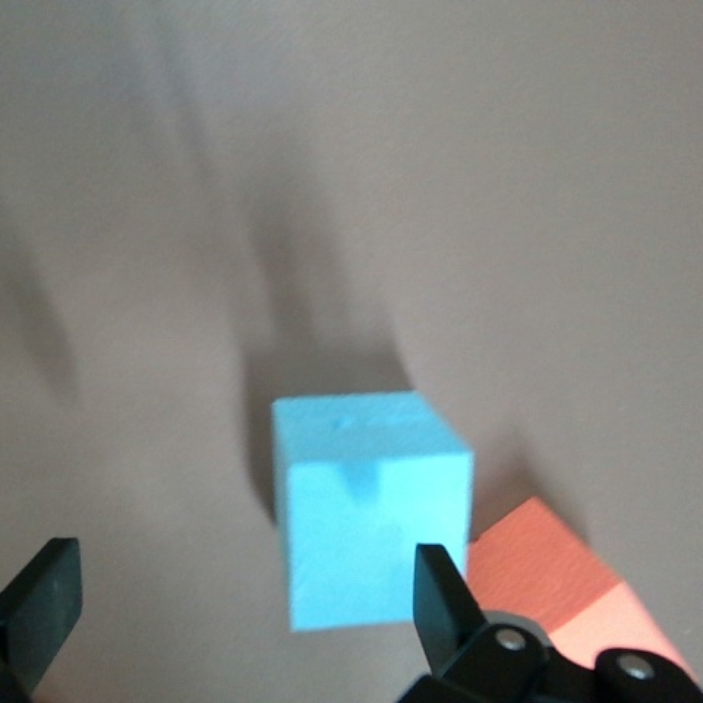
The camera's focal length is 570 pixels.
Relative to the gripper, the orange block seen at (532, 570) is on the right.
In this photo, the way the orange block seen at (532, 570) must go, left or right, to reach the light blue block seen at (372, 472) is left.
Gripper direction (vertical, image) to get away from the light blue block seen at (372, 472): down.
